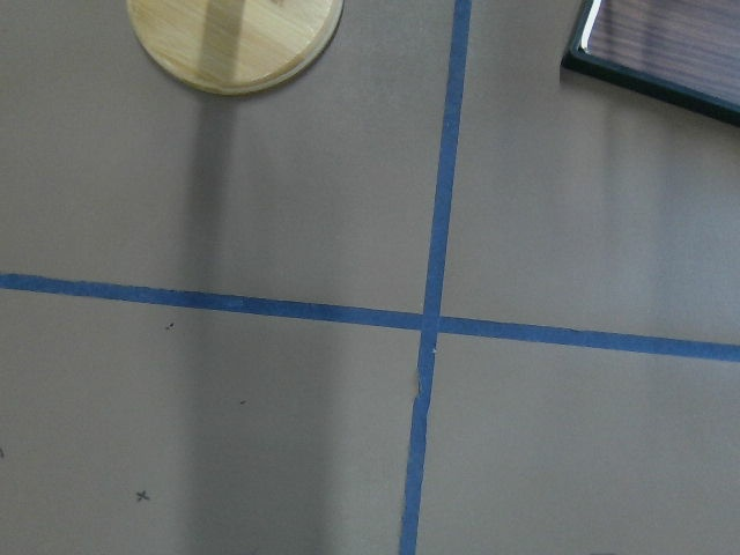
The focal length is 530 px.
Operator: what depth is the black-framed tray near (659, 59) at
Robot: 315 millimetres
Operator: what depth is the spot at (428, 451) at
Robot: 324 millimetres
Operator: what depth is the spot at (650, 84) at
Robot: 314 millimetres
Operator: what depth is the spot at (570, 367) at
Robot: 322 millimetres
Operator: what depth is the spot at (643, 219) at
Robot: 322 millimetres
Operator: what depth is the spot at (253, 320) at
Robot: 328 millimetres
